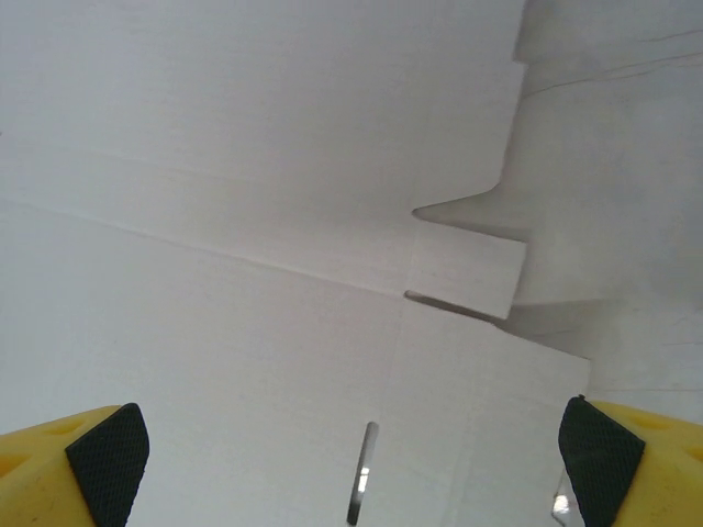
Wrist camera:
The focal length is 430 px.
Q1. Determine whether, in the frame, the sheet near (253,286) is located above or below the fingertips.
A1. above

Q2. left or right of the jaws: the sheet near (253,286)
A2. left

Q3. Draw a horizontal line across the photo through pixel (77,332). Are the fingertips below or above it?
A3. below

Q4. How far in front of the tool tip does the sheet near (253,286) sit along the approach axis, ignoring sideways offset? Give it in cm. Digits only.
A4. 7.4

